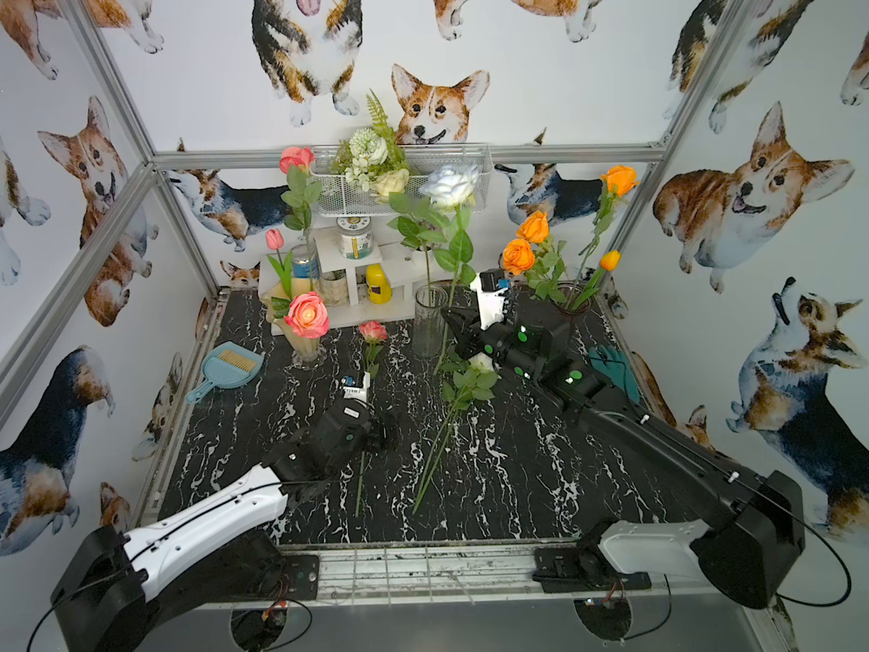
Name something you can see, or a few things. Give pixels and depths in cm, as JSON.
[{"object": "teal dustpan with brush", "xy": [231, 364], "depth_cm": 105.1}]
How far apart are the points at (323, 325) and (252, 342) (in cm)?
49.7
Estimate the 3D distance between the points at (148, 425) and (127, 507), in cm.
17.2
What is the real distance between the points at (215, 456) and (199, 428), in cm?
9.2
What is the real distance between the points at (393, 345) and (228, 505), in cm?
65.9
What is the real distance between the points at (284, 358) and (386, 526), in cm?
49.2
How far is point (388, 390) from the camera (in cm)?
101.6
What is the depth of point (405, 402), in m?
0.99
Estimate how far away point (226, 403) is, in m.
0.99
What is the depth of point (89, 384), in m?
0.75
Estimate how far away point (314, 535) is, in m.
0.80
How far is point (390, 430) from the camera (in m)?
0.72
